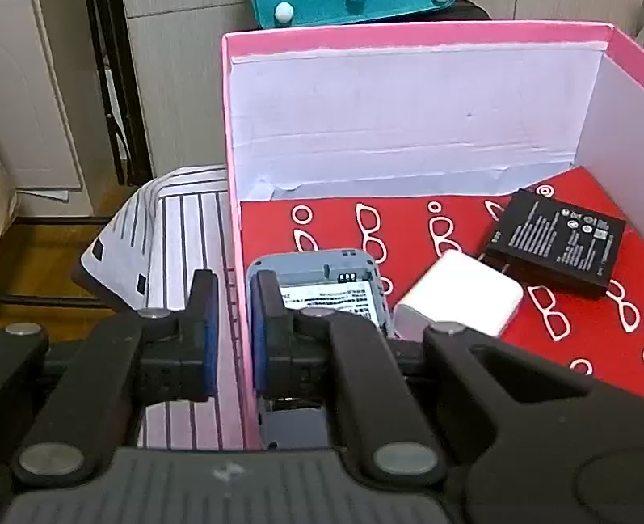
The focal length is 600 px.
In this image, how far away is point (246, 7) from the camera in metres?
0.91

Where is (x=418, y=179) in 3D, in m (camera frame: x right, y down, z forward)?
(0.053, -0.043, 0.321)

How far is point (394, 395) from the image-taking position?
3.18 inches

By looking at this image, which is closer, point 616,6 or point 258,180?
point 258,180

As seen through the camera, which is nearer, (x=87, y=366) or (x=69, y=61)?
(x=87, y=366)

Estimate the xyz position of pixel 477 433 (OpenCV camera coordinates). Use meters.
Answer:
(0.021, 0.023, 0.075)

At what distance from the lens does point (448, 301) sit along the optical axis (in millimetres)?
255

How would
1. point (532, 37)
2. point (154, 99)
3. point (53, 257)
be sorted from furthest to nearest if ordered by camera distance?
point (53, 257)
point (154, 99)
point (532, 37)

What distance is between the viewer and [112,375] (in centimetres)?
8.0

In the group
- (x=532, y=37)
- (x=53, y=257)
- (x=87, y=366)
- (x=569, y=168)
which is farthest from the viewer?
(x=53, y=257)

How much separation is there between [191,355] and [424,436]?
5.1 centimetres

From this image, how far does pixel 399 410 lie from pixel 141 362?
44 millimetres

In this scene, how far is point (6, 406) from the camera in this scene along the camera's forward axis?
2.81 inches

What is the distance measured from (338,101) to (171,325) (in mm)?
196

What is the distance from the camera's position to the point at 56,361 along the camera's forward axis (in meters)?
0.09

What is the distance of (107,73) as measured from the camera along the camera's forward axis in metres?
1.17

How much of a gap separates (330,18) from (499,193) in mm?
551

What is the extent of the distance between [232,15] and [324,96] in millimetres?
727

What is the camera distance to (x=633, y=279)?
0.873ft

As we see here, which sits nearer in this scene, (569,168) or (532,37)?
(532,37)

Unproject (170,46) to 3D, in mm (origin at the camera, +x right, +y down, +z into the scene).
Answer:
(-246, -352, 924)

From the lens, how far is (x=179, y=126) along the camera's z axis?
103.9 cm

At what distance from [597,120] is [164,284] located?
0.25 m
